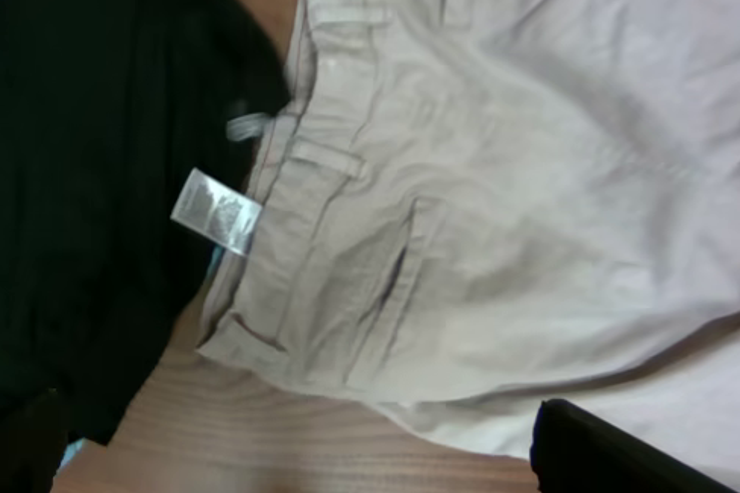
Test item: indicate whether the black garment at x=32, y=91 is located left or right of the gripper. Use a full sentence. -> To bring the tool in line with the black garment at x=32, y=91, nudge it left.
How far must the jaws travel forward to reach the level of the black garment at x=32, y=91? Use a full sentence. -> To be level with the black garment at x=32, y=91, the gripper must still advance 0.260 m.
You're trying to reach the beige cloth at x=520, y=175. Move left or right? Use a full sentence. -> Aligning the TCP with the beige cloth requires a shift to the right.
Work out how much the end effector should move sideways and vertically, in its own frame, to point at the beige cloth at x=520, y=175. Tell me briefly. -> Go 0.153 m right and 0.037 m down.
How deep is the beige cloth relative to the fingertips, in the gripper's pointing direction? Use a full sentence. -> The along-axis distance from the fingertips to the beige cloth works out to 0.259 m.
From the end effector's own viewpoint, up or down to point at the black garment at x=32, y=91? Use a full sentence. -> To line up on the black garment at x=32, y=91, the camera view shows the gripper should go up.
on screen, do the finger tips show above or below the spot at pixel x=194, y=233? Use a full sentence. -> In the image, the finger tips are below the spot at pixel x=194, y=233.
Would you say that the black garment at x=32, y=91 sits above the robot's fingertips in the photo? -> Yes.
